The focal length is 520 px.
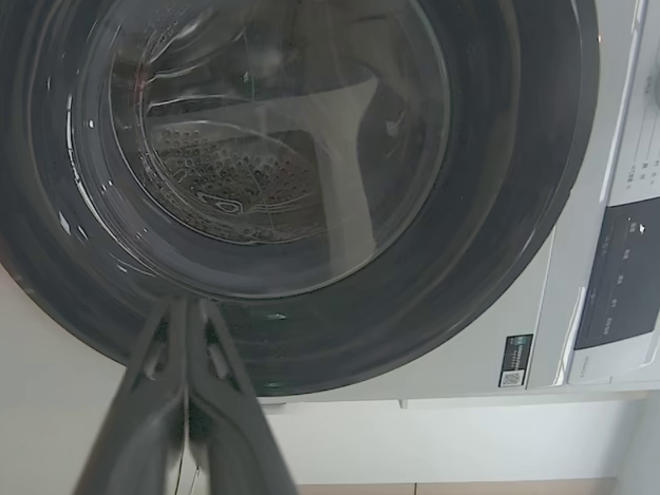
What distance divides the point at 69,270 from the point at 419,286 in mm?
254

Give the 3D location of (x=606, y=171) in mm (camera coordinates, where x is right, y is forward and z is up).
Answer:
(173, 384, 50)

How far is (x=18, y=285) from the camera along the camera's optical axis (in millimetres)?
357

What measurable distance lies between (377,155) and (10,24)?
25.7 centimetres

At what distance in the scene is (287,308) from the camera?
40.1 cm

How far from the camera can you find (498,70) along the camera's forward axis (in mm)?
337

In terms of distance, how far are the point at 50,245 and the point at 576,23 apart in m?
0.35

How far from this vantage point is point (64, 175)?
34.1 cm

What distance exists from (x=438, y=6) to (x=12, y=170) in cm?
29.4

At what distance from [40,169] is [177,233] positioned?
0.377 feet

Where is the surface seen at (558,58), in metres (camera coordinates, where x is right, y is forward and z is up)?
(0.125, 0.327, 0.107)

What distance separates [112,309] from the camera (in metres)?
0.38

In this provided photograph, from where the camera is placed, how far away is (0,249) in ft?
1.11

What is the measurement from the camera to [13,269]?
348 mm

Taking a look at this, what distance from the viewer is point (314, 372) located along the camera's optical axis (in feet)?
1.32

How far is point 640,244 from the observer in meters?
0.42

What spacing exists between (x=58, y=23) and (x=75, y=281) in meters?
0.18

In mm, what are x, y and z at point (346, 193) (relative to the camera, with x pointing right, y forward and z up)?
(11, 394, 39)
